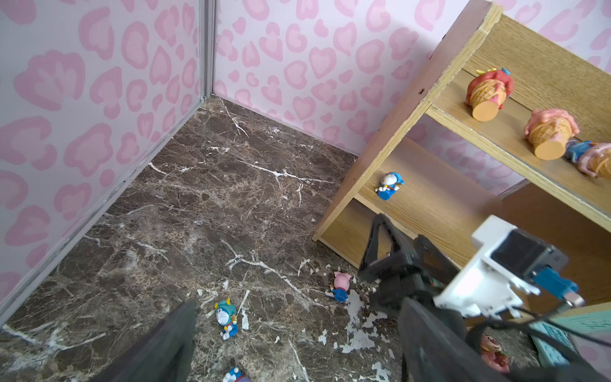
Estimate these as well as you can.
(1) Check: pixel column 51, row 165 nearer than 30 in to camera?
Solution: Yes.
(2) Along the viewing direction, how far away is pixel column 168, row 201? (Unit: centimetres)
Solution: About 41.3 cm.
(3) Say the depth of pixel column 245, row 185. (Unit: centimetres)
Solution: About 49.2 cm.
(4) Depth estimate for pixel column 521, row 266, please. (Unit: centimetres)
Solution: About 16.5 cm.
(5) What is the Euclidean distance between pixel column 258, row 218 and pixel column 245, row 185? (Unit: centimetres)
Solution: About 8.6 cm.
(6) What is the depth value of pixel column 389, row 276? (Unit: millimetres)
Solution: About 221 mm.
